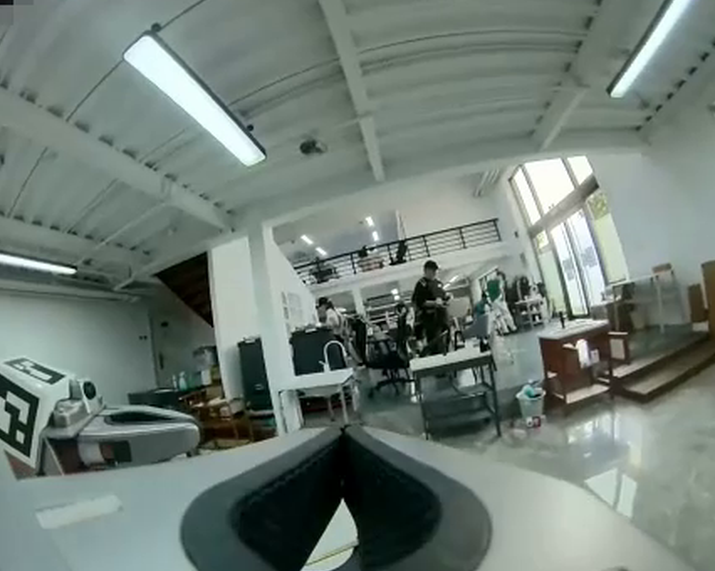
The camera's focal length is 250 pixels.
Need the camera-distance difference: the spot at [438, 214] minus the spot at [255, 427]. Round it. Answer: 2.3 meters.
Please compute the straight-line distance between the spot at [438, 214] and the spot at [255, 427]. Round it. Answer: 4.7 meters.
Say the depth of the spot at [306, 123]. Round it. Answer: 2.0 meters.
does the spot at [178, 254] sit closer to the lens than the spot at [462, 413] does Answer: No.
distance camera the spot at [120, 254]
Round it. Answer: 2.9 meters.
Let me know the depth of the spot at [420, 177]. Round it. Answer: 2.7 meters.
I'm wondering how far the spot at [462, 413] is from the spot at [420, 177]. Round it. Answer: 2.5 meters.
How far is the spot at [306, 123] from the spot at [120, 254]? Round it. Answer: 3.3 meters.
